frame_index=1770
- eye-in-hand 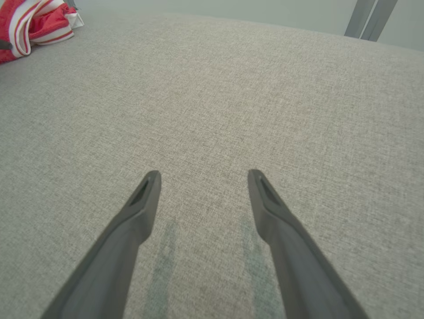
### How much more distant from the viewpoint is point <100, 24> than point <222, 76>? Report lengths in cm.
11.4

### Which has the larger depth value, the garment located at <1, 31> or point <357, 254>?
garment located at <1, 31>

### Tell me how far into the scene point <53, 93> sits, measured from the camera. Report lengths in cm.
23.1

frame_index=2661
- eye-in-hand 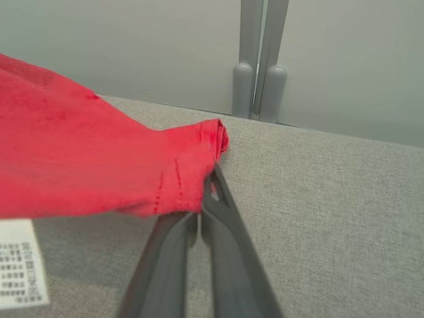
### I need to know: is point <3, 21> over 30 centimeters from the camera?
Yep

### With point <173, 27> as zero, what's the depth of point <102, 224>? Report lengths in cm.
-27.6

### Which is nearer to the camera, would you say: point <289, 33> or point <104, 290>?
point <104, 290>

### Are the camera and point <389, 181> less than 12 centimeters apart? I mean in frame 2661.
Nope

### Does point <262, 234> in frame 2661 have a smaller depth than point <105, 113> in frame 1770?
Nope

